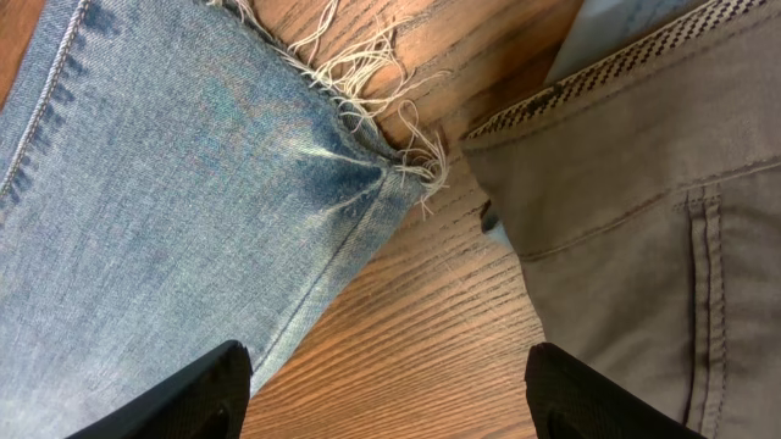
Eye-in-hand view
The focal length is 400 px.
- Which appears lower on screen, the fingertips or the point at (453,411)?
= the point at (453,411)
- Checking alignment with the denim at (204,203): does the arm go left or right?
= left
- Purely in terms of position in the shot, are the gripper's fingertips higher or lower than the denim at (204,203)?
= lower
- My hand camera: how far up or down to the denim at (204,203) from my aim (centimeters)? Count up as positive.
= 1.3
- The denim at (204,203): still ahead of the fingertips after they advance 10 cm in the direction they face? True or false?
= false
